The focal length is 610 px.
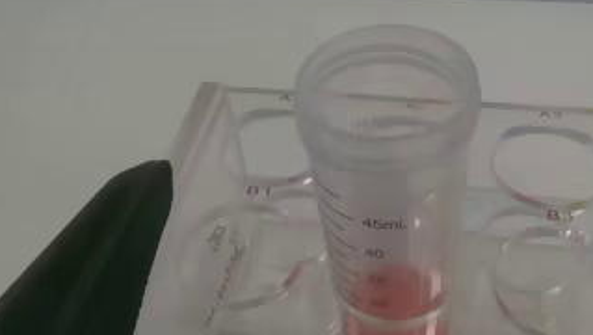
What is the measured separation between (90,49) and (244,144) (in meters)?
0.121

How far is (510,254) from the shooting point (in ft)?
0.703

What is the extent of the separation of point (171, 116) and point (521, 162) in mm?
162

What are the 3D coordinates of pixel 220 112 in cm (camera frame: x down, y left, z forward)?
(-2.5, 3.6, 29.4)

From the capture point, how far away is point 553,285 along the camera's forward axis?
0.200 meters

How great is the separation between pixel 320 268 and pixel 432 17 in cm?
17.8

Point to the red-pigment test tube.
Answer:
(387, 227)

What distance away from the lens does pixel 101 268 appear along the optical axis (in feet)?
0.299

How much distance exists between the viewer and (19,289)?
0.283ft

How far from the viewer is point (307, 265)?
0.728 ft

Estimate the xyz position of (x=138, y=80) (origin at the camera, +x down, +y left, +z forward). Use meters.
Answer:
(-0.043, 0.079, 0.316)

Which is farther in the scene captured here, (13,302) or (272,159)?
(272,159)

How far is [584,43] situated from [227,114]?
185 millimetres

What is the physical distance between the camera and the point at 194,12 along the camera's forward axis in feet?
1.164

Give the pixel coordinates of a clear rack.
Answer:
(240, 153)

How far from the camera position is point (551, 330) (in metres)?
0.185

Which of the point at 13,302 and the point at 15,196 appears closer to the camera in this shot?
the point at 13,302

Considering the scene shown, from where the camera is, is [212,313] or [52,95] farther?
[52,95]

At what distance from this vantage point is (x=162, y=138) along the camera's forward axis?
0.286 meters
